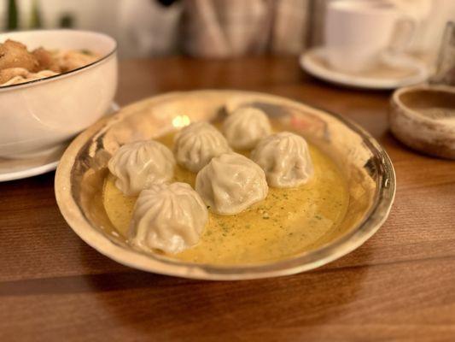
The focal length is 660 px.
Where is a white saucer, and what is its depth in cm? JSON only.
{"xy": [368, 78], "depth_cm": 70.0}
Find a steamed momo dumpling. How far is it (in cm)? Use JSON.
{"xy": [167, 218], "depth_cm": 44.3}
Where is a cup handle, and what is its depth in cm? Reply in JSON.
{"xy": [402, 35], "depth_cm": 70.6}
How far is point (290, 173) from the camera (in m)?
0.510
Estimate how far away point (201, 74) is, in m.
0.752
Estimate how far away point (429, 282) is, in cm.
42.8
